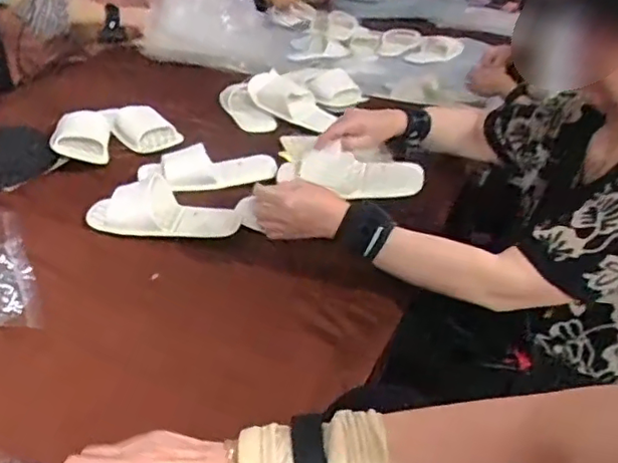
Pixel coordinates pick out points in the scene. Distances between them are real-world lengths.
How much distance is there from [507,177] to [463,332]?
0.56 meters

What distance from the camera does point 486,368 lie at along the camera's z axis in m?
0.98

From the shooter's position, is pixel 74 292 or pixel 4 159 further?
pixel 4 159

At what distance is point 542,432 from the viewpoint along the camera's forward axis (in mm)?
396

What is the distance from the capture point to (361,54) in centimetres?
205.1

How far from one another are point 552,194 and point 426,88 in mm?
743

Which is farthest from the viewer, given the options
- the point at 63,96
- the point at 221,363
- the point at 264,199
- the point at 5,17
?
the point at 5,17

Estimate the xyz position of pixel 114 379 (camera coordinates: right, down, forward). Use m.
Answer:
(-0.212, 0.160, 0.638)

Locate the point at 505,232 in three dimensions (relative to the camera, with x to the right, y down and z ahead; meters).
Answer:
(0.467, 0.008, 1.516)

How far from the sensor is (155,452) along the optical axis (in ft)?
1.38

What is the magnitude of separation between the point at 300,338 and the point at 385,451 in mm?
315

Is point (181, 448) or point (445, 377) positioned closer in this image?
point (181, 448)

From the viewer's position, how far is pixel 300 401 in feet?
2.11

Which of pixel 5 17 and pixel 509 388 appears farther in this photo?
pixel 5 17

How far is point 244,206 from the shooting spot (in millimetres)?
925

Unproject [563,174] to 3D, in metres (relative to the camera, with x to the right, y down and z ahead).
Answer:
(0.445, -0.096, 1.138)

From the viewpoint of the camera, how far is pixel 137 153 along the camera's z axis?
1.12 metres

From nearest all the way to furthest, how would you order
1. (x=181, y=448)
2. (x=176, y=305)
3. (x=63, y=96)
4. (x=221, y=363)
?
(x=181, y=448) → (x=221, y=363) → (x=176, y=305) → (x=63, y=96)

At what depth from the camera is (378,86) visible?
1.96 meters

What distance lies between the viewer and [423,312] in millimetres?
948

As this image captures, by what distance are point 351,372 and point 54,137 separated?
716 millimetres

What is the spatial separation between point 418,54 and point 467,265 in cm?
154.1

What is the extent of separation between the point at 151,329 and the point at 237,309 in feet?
0.37
